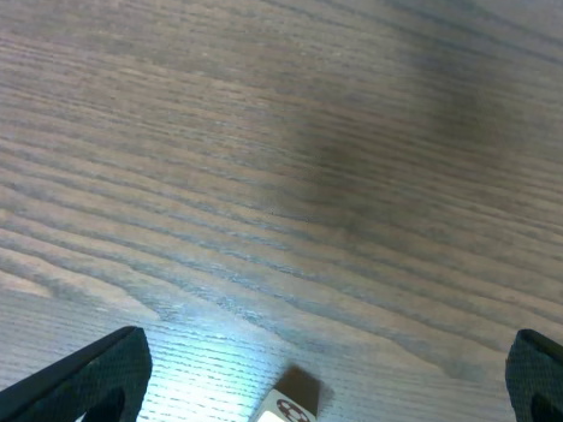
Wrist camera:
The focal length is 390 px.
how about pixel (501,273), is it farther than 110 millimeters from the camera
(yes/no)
Yes
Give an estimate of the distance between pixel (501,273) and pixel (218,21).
I get 228 millimeters.
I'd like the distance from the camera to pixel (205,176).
About 234 millimeters.
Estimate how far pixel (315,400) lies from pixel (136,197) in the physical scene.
Around 153 millimeters.
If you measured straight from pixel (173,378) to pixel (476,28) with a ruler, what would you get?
Just about 275 millimeters.
